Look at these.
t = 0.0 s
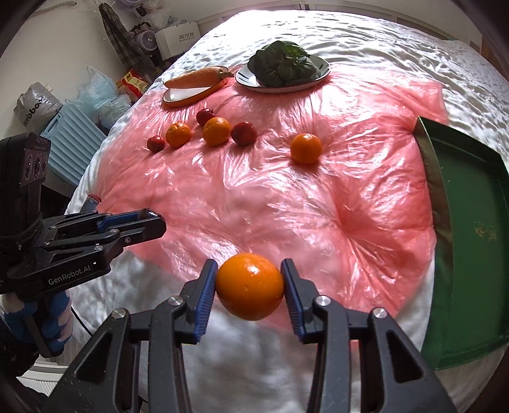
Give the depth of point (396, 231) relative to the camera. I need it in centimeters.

13.5

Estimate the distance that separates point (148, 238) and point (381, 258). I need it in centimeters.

20.3

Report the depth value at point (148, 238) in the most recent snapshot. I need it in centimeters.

15.6

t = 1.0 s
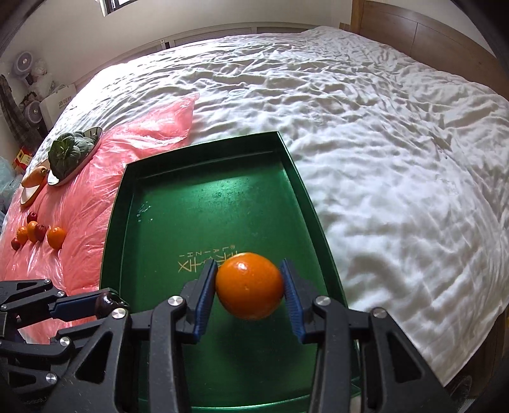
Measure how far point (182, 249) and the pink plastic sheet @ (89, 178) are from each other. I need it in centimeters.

23.3

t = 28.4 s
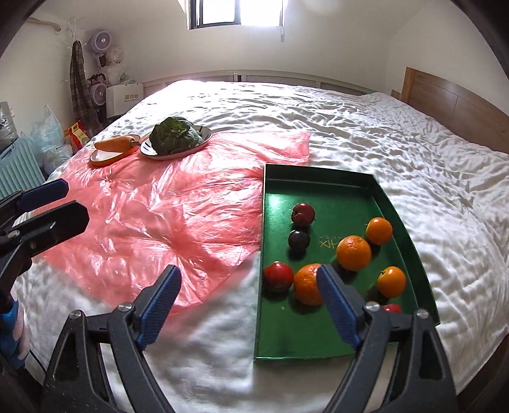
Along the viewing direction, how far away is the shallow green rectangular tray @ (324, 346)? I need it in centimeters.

15.1

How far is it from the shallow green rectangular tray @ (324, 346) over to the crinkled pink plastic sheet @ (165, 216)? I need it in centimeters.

25.8

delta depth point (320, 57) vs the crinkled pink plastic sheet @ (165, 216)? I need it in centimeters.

112.2

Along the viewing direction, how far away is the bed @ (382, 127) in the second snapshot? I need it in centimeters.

29.0

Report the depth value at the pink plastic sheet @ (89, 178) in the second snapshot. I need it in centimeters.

25.0

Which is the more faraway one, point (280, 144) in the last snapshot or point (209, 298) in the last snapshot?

point (280, 144) in the last snapshot

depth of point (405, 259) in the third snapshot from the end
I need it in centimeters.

12.4

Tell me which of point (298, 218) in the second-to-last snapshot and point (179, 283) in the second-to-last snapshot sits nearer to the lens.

point (179, 283) in the second-to-last snapshot

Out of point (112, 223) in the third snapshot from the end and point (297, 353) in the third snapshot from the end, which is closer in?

point (297, 353) in the third snapshot from the end

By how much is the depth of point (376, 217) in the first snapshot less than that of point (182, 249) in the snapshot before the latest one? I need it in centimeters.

4.9

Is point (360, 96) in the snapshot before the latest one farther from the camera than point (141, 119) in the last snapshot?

no

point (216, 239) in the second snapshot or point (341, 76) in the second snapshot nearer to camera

point (216, 239) in the second snapshot

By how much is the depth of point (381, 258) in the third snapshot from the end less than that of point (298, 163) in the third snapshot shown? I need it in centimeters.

23.5

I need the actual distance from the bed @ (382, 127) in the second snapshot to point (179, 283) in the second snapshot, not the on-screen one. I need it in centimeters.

42.1

